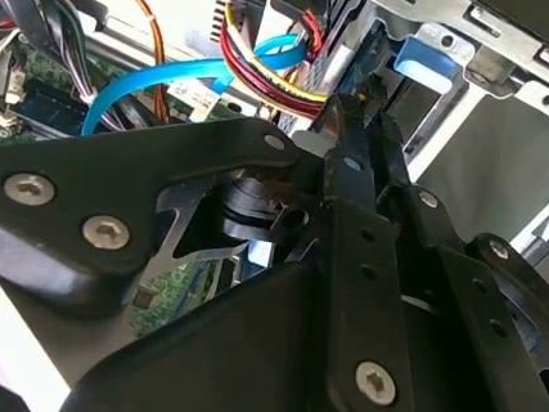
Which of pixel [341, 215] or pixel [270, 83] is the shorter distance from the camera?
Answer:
pixel [341, 215]
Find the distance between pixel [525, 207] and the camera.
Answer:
195 mm
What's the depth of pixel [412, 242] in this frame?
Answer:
109 mm
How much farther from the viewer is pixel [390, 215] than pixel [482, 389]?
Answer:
51 mm
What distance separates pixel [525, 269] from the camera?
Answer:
112 mm
